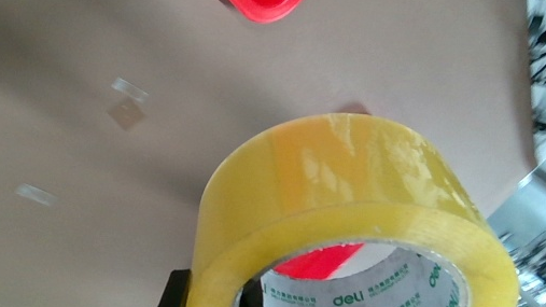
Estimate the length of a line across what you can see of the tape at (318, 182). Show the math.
Physical span ≈ 9.5 cm
Opposite edges: (195, 247), (500, 246)
Apparent span = √((500 − 195)² + (247 − 246)²) = 305 px
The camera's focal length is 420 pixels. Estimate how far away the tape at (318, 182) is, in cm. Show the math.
Depth = focal length × physical span ÷ apparent span = 420 × 9.5 ÷ 305 = 13.1 cm
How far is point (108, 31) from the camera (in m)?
0.32
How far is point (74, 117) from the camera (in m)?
0.35
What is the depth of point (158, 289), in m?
0.56
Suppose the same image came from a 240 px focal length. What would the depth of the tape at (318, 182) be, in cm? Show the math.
Depth = focal length × physical span ÷ apparent span = 240 × 9.5 ÷ 305 = 7.5 cm
